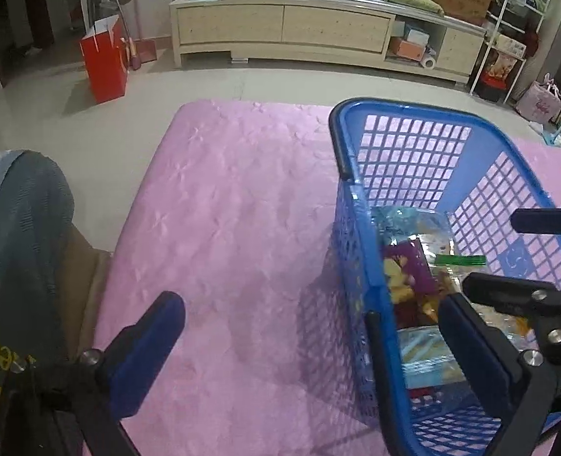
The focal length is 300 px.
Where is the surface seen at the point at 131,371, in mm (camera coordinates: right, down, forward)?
(-42, 40, 70)

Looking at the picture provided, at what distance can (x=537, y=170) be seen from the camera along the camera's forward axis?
363mm

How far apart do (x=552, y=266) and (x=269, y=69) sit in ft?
4.625

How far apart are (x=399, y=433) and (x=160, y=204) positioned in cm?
28.5

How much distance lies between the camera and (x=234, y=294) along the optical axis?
0.243 metres

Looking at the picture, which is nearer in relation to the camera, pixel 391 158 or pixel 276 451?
pixel 276 451

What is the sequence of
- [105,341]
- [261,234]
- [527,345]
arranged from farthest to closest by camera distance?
[261,234]
[105,341]
[527,345]

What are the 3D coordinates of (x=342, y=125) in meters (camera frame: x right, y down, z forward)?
(0.040, -0.068, 0.187)

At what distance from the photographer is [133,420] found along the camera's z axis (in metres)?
0.175

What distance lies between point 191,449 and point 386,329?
0.568 feet

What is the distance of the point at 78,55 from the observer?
4.663ft

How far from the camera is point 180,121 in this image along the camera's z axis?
37.6 centimetres

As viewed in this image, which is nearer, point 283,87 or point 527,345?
point 527,345

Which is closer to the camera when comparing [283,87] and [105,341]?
[105,341]

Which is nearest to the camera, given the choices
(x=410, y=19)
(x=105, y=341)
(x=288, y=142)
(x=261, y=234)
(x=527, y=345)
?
(x=527, y=345)

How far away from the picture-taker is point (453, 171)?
0.256 metres

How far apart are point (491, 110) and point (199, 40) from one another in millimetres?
1598

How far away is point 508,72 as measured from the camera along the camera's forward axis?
1.158 m

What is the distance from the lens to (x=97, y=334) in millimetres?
211

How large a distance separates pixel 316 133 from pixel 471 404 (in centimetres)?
34.5

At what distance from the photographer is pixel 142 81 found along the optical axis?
4.033ft

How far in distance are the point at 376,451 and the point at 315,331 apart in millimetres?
111

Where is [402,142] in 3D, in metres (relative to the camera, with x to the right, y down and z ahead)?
(0.105, -0.073, 0.235)
